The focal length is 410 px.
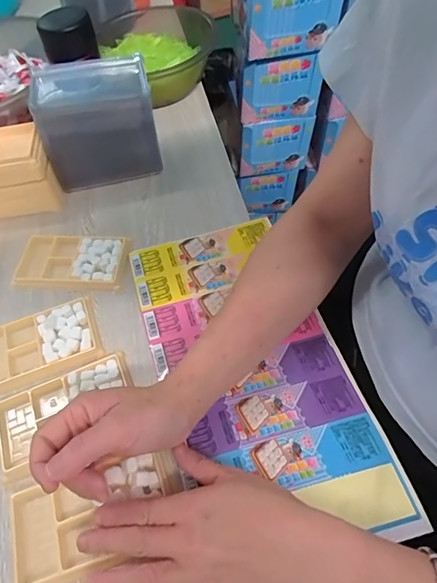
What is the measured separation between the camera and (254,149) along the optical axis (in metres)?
0.864

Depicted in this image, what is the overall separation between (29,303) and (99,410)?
234mm

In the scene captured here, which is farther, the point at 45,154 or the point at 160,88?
the point at 160,88

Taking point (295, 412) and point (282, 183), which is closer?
point (295, 412)

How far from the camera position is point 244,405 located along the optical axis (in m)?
0.387

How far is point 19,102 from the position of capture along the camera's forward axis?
52.6 cm

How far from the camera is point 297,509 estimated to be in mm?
297

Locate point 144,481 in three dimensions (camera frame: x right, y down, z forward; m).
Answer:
(-0.063, 0.155, 0.343)

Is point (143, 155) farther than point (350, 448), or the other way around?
point (143, 155)

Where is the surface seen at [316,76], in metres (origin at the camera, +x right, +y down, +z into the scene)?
(0.177, -0.398, 0.764)

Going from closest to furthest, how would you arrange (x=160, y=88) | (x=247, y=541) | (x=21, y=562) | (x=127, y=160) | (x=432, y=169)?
(x=432, y=169), (x=247, y=541), (x=21, y=562), (x=127, y=160), (x=160, y=88)

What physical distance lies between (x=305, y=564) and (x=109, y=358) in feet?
0.765

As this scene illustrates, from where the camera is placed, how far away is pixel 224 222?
515 millimetres

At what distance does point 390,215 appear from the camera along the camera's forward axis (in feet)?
0.944

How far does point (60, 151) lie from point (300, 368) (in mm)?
381

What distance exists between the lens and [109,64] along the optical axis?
50.0 cm

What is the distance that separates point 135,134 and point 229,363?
0.323m

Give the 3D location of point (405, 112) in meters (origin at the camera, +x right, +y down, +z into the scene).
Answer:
(0.110, -0.107, 0.254)

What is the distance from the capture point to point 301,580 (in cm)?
27.7

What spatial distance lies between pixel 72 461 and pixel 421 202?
0.278 metres

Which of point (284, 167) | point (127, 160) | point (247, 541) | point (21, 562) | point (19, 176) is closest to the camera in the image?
point (247, 541)

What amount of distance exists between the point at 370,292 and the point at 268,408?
0.148 metres

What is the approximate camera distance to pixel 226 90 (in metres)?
1.181
